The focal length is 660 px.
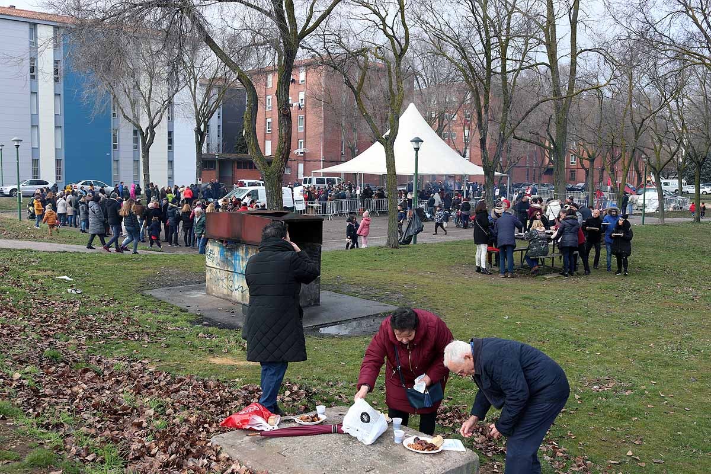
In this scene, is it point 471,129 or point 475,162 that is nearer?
point 471,129

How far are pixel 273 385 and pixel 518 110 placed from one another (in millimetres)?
46110

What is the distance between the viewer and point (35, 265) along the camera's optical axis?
14.6 metres

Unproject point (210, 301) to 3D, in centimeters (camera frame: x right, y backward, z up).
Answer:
(-264, -1205, -117)

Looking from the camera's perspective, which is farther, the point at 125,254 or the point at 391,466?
the point at 125,254

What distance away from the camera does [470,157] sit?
2889 inches

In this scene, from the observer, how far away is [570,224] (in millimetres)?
15523

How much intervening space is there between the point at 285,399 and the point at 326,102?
4770 cm

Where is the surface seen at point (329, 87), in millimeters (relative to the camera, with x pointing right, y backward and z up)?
(-2195, -55000, 12403)

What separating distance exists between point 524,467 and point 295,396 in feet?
9.73

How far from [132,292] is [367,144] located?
2335 inches

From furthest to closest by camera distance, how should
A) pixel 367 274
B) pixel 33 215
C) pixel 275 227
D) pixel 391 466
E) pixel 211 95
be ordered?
pixel 211 95, pixel 33 215, pixel 367 274, pixel 275 227, pixel 391 466

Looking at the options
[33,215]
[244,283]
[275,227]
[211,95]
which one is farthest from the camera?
[211,95]

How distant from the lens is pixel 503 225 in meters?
15.3

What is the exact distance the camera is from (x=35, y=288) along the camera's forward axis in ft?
39.8

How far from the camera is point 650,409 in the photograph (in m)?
7.20

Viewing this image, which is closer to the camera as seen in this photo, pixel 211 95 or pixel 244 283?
pixel 244 283

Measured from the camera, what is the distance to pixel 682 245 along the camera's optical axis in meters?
22.1

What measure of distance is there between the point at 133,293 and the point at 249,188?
67.6 ft

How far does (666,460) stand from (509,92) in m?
25.2

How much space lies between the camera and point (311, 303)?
1191 centimetres

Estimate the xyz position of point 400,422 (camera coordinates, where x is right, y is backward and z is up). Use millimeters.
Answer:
(344, -5074, -1426)

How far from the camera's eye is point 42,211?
2827 cm
